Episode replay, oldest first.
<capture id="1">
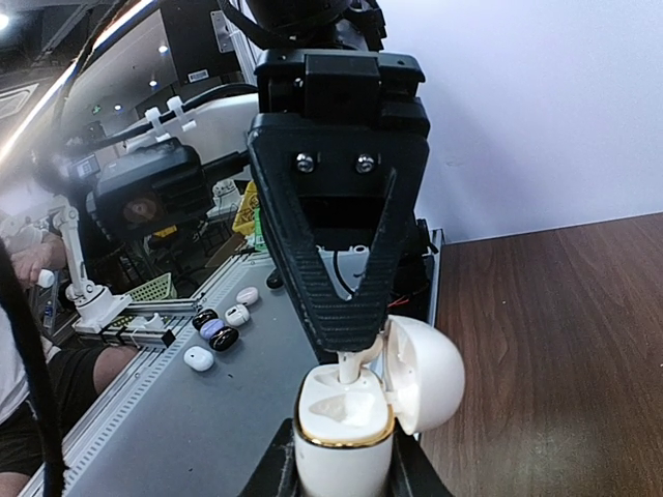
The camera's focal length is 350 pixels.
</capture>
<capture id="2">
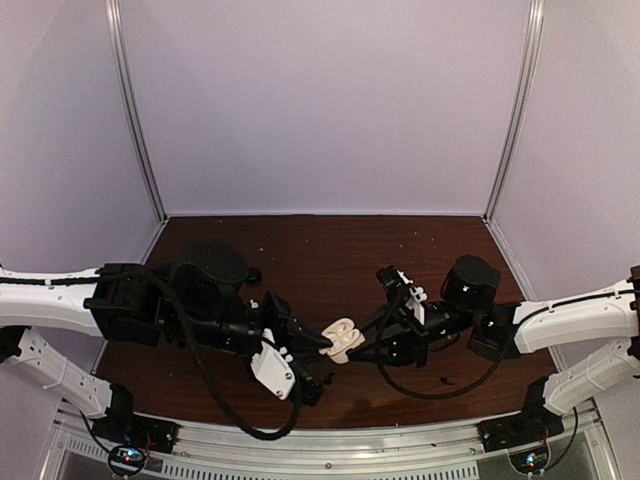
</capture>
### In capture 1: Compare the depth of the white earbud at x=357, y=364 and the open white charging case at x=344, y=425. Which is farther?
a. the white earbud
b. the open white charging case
a.

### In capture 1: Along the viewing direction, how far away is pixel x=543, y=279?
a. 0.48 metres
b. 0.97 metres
a.

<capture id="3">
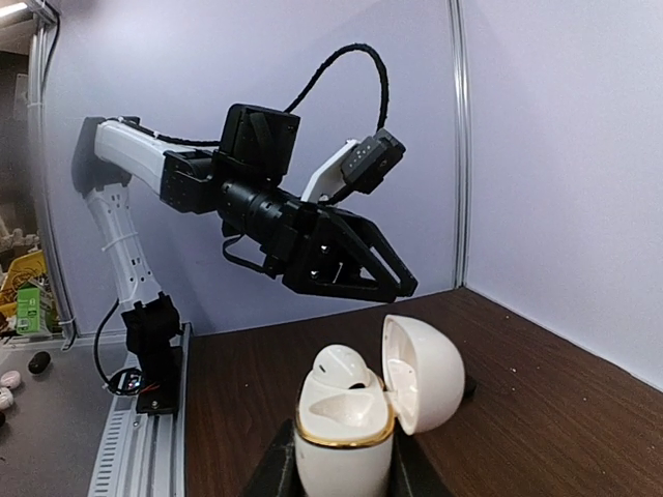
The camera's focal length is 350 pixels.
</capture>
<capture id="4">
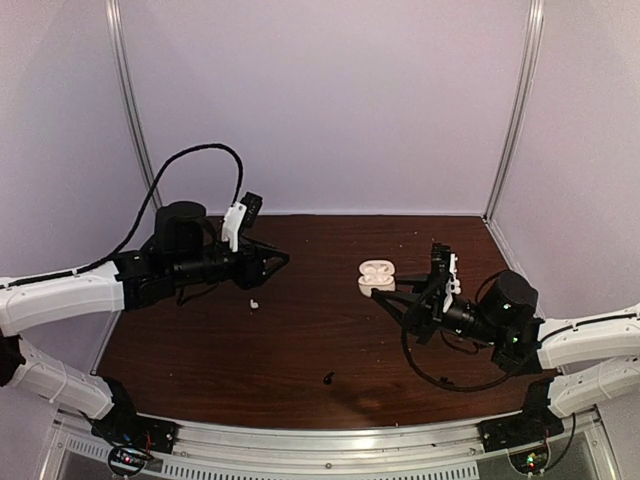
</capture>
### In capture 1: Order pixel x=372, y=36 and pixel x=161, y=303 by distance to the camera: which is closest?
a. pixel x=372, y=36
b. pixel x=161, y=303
a.

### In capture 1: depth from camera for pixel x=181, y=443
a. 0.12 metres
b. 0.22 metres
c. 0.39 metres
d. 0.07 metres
c.

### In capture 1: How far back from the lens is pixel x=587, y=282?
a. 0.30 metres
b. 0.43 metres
b.

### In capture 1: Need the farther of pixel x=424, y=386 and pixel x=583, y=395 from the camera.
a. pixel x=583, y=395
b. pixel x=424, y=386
a.

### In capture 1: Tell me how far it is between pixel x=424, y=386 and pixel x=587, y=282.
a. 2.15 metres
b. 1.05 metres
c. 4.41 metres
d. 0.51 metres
d.

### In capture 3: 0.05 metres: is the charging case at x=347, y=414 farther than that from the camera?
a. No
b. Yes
b.

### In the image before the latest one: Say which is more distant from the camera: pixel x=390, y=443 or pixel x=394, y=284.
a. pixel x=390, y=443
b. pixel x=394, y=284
b.

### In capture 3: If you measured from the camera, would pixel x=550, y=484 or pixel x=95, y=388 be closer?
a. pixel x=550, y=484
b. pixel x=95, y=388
a.

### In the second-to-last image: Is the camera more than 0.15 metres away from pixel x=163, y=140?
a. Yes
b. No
a.

